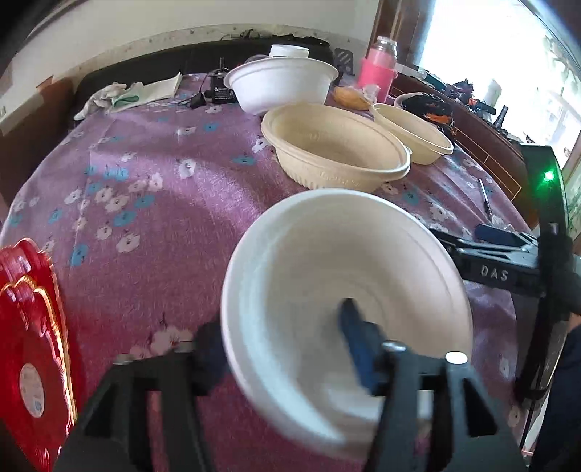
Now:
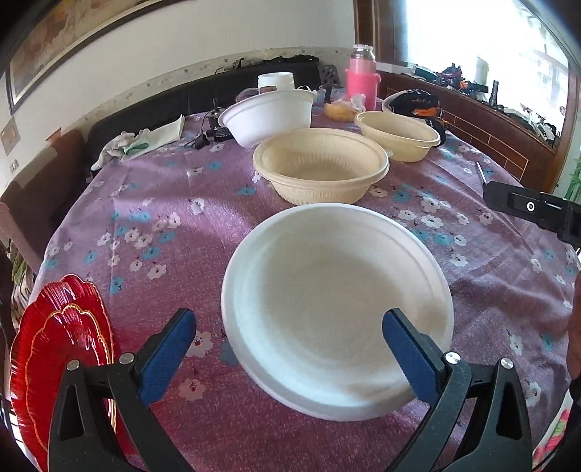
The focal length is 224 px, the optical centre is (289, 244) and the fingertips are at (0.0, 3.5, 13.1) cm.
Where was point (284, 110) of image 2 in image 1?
[302, 79]
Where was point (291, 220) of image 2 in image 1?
[312, 206]
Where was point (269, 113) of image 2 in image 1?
[284, 80]
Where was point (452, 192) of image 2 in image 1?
[458, 204]
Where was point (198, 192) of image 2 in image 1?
[189, 153]
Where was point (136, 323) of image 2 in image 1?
[99, 307]
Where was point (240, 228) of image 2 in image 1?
[239, 203]
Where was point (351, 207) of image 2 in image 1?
[383, 202]
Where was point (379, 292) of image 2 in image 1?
[389, 298]
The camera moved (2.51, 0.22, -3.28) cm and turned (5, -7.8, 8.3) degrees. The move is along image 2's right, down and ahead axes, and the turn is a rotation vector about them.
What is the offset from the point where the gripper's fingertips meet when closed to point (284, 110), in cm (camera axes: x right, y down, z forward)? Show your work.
In image 1: (302, 79)
Lens distortion: large, but it mostly cancels out here
Corrected for the turn = (302, 79) rotated by (-5, 7.8, -8.3) degrees = (310, 104)
Disparity in x = 310 - 284 = 26 px
Pixels from centre = 310 - 289 = 21 px
Depth = (focal length * move right - pixels from centre * move ahead) / disparity = (224 * 2.51 - 21 * (-3.28)) / 26 = (562.24 - (-68.88)) / 26 = 631.12 / 26 = 24.3 cm
Right of the camera ~ -0.6 cm
Down from the camera ~ -16.8 cm
From the fingertips = (right, down, depth) - fingertips = (-0.6, -16.8, 24.3) - (0.0, 3.5, 13.1) = (-0.6, -20.3, 11.2) cm
Is that point where the fingertips would close? no
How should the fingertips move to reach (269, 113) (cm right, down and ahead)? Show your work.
In image 1: (284, 80)
Lens distortion: too large to triangulate
Depth ~ 25.2 cm
Right of the camera ~ -2.6 cm
Down from the camera ~ -16.8 cm
From the fingertips = (right, down, depth) - fingertips = (-2.6, -16.8, 25.2) - (0.0, 3.5, 13.1) = (-2.6, -20.3, 12.1) cm
Is that point where the fingertips would close? no
